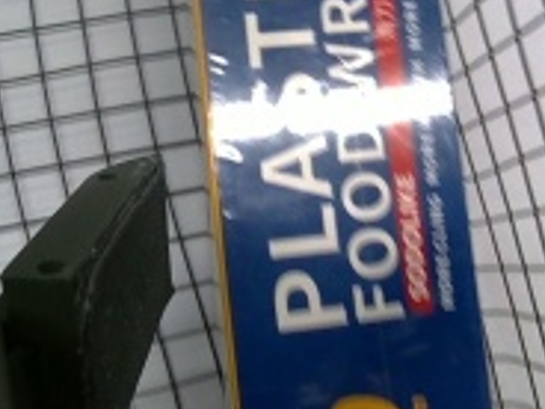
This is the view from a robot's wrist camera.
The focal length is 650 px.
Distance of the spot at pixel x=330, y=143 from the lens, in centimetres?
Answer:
13 cm
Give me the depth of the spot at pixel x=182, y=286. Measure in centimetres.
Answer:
19 cm
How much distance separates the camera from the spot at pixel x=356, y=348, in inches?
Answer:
5 in
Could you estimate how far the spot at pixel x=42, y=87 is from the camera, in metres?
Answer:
0.19 m
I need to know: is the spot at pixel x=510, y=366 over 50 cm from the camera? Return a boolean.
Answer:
false
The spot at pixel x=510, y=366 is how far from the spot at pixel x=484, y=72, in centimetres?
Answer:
9 cm
